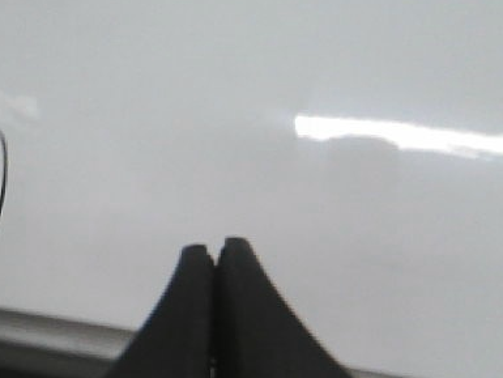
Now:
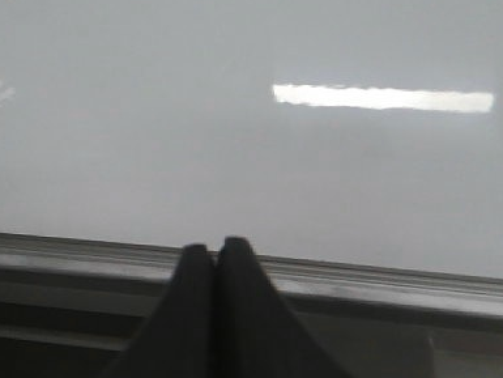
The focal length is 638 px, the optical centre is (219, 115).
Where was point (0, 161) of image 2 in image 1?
[56, 249]
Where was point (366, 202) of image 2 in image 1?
[389, 313]
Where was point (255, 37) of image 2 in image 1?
[293, 154]
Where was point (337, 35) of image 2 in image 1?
[368, 159]
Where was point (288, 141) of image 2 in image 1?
[319, 251]
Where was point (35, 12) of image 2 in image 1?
[97, 117]
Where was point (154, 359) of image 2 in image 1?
on the gripper
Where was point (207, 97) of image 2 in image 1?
[247, 205]
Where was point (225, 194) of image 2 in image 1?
hidden
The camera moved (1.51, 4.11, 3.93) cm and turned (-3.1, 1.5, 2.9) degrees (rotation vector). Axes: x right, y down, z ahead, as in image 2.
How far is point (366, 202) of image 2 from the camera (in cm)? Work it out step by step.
In image 1: (389, 313)
Lens distortion: small
With the camera's turn undone = (389, 313) rotated by (3.1, -1.5, -2.9) degrees = (378, 266)
Parallax in y = 266 − 202 = 64 px
Pixels from centre = 266 − 115 = 151 px
Depth = (focal length × move down − pixels from centre × move ahead) / parallax = (638 × 4.11 − 151 × 3.93) / 64 = (2622.18 − 593.43) / 64 = 2028.75 / 64 = 31.7 cm
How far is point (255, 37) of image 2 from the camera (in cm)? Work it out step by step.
In image 1: (293, 154)
Lens distortion: small
With the camera's turn undone = (293, 154) rotated by (3.1, -1.5, -2.9) degrees = (277, 116)
Parallax in y = 116 − 37 = 79 px
Pixels from centre = 116 − 115 = 1 px
Depth = (focal length × move down − pixels from centre × move ahead) / parallax = (638 × 4.11 − 1 × 3.93) / 79 = (2622.18 − 3.93) / 79 = 2618.25 / 79 = 33.1 cm
